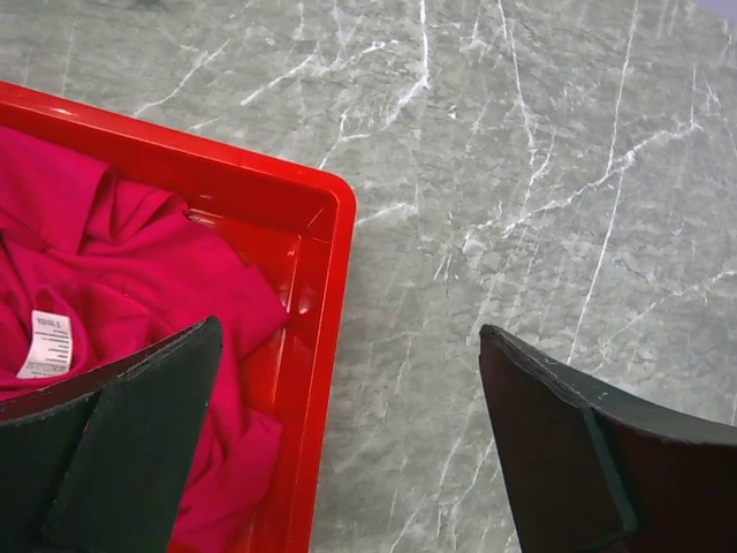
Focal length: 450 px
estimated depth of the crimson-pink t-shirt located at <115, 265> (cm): 29
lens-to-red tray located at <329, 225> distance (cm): 29
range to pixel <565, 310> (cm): 43
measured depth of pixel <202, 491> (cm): 26
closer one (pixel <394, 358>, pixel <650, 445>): pixel <650, 445>
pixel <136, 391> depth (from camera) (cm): 10
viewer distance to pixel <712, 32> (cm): 62
